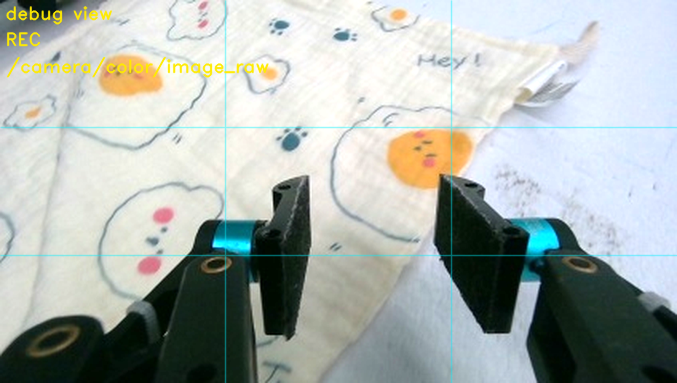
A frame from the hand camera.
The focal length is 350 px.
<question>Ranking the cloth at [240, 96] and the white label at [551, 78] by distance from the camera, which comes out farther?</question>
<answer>The cloth.</answer>
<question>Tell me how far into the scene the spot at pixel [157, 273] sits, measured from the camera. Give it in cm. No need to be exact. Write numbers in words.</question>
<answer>Thirteen centimetres.</answer>
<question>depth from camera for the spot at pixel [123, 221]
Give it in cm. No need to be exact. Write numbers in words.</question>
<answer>Fifteen centimetres.</answer>
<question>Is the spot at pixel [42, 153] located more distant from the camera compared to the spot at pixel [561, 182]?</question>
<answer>Yes.</answer>
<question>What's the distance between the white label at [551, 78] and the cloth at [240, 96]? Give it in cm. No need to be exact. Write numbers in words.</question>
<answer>Sixteen centimetres.</answer>
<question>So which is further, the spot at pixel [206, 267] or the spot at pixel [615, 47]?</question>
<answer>The spot at pixel [615, 47].</answer>
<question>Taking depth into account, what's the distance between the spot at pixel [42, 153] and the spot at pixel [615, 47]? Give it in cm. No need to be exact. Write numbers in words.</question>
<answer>Thirty-one centimetres.</answer>
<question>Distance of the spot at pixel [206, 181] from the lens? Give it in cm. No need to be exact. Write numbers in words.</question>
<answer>Sixteen centimetres.</answer>
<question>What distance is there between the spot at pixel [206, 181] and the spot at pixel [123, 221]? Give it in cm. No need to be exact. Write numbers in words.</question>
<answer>Four centimetres.</answer>
